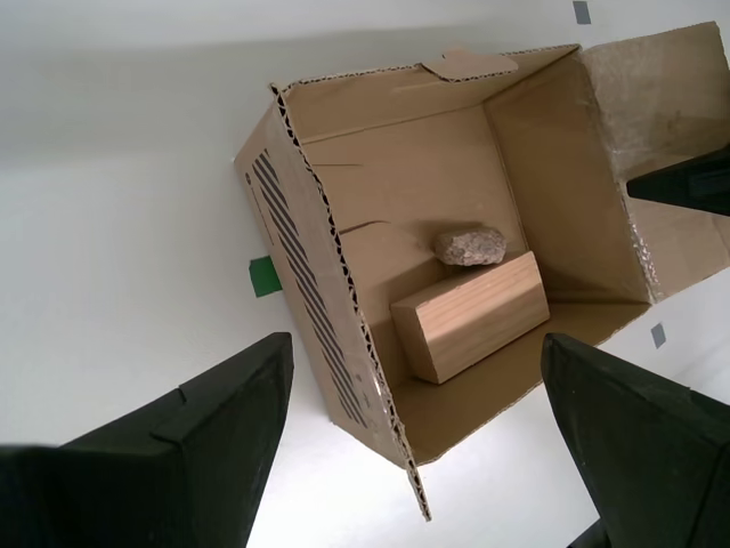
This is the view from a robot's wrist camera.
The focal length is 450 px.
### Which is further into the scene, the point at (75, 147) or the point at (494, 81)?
the point at (494, 81)

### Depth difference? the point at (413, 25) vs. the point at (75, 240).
0.124 m

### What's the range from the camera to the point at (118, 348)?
0.273 m

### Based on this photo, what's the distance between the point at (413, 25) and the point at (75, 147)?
0.285 m

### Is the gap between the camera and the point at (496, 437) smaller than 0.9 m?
yes

